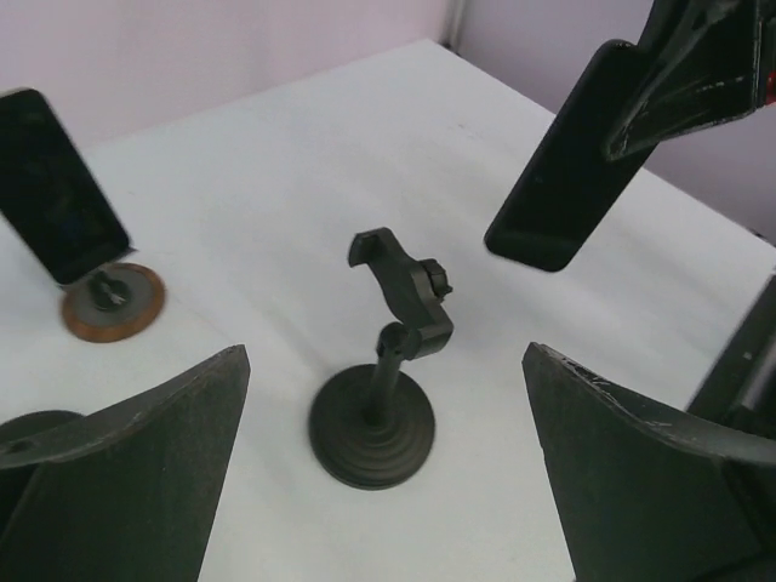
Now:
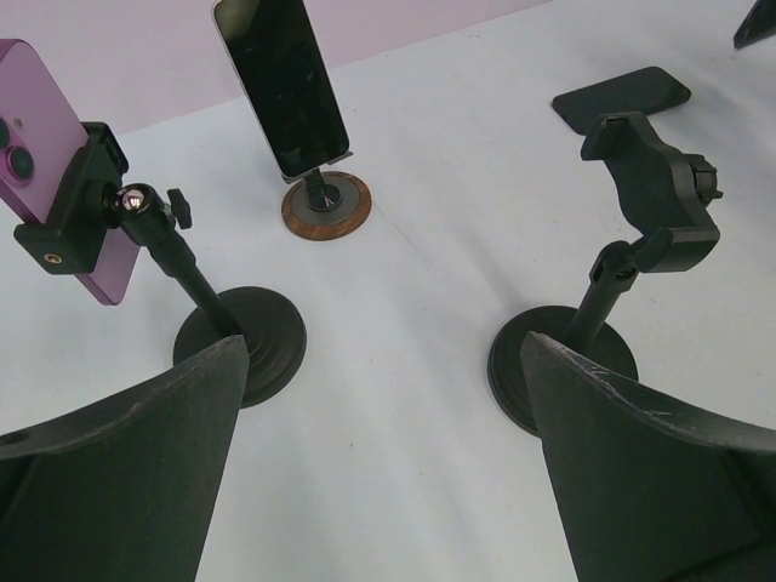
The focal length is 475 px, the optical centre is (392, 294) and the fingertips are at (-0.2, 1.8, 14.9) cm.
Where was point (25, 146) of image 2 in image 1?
out of view
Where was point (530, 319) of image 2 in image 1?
[341, 381]
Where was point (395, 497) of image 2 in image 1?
out of view
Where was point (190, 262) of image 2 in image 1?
out of view
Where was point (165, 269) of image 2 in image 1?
out of view
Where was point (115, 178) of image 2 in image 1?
out of view
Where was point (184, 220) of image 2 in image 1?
out of view
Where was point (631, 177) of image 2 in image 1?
[388, 280]
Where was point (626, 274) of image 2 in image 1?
[402, 351]
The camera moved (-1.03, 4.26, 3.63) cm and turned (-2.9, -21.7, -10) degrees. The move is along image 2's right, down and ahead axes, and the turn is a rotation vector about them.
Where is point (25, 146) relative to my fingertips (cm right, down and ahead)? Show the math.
In image 1: out of view, so can't triangulate
Depth ≈ 22.3 cm
Right of the camera ≈ -17.4 cm
Down from the camera ≈ -7.1 cm
From the fingertips = (right, down, depth) - fingertips = (-17.4, -7.1, 22.3) - (-0.2, 1.8, 14.9) = (-17.2, -8.9, 7.4) cm
Would the fingertips close on that exact spot? no
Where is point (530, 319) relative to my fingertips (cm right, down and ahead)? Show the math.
In image 1: (341, 381)
Lens distortion: small
With the camera's turn undone = (341, 381) rotated by (2.9, 21.7, 10) degrees = (510, 364)
Disparity in y = 364 - 319 = 45 px
Pixels from centre = 364 - 294 = 70 px
Depth = (focal length * move down - pixels from centre * move ahead) / disparity = (475 * 4.26 - 70 * 3.63) / 45 = (2023.5 - 254.1) / 45 = 1769.4 / 45 = 39.3 cm
Right of the camera = (x - centre x) * depth / focal length = (530 - 392) * 39.3 / 475 = 11.4 cm
Down from the camera = (y - centre y) * depth / focal length = (319 - 294) * 39.3 / 475 = 2.1 cm
From the fingertips = (right, down, depth) - fingertips = (11.4, 2.1, 39.3) - (-0.2, 1.8, 14.9) = (11.6, 0.3, 24.4) cm
Would the fingertips close on that exact spot? no
